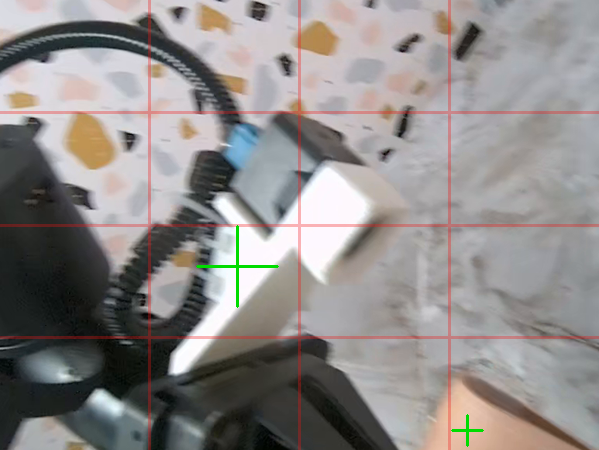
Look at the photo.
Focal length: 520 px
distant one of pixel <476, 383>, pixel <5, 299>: Pixel <5, 299>.
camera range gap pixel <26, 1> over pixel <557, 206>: 169mm.
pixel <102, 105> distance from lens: 665mm.
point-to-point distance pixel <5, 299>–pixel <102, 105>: 544mm.
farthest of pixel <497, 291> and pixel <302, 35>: Pixel <302, 35>.
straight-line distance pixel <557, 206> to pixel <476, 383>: 362mm.
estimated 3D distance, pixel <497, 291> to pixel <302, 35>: 433mm.
